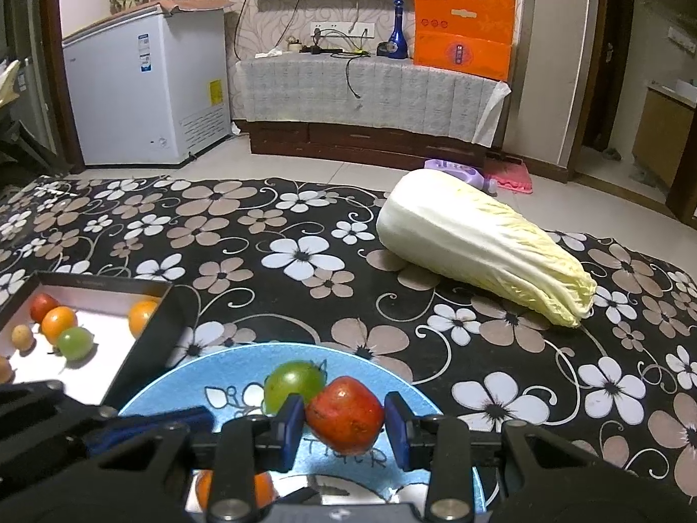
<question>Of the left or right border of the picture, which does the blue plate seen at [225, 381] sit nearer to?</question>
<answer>left</answer>
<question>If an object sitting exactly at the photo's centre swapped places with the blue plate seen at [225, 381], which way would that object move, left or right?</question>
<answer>left</answer>
